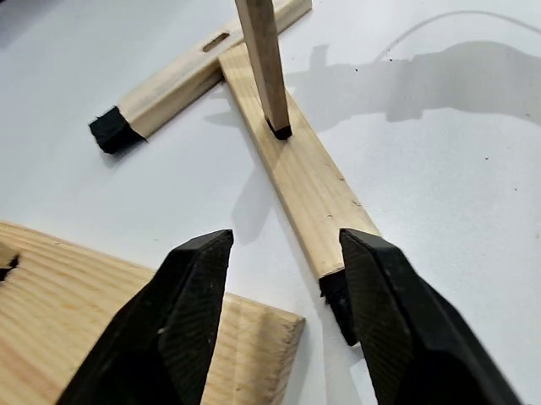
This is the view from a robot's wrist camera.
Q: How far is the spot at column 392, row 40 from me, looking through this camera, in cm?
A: 21.7 cm
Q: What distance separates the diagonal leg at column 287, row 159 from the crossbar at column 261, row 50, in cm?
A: 6.1 cm
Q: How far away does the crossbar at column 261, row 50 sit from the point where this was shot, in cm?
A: 12.6 cm
